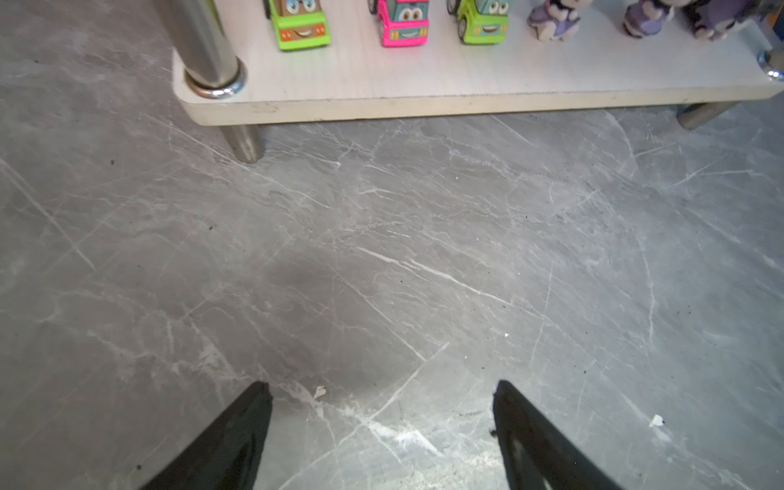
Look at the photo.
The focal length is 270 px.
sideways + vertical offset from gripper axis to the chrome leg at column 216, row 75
left 8.5 cm, then up 9.5 cm
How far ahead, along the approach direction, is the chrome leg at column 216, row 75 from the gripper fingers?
about 9.8 cm
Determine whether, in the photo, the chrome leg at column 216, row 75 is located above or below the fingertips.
above
